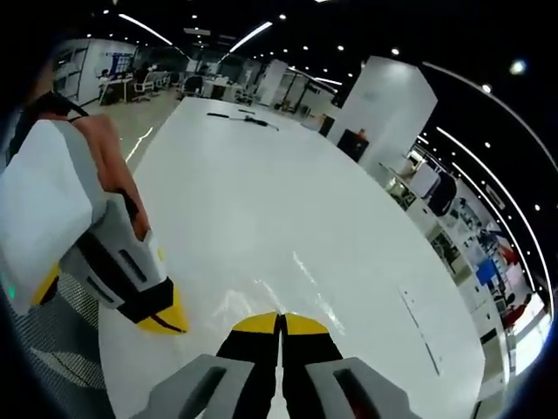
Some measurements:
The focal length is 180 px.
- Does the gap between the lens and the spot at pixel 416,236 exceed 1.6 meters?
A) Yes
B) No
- B
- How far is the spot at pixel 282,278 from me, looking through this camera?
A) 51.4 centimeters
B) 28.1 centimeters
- B
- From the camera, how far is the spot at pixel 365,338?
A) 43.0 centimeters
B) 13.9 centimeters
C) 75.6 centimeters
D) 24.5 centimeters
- D
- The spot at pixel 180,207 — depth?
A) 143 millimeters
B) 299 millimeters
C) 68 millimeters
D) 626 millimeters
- B
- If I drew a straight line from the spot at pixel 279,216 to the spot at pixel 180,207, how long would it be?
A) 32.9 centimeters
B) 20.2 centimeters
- B
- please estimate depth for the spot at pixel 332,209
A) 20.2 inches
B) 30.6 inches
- A
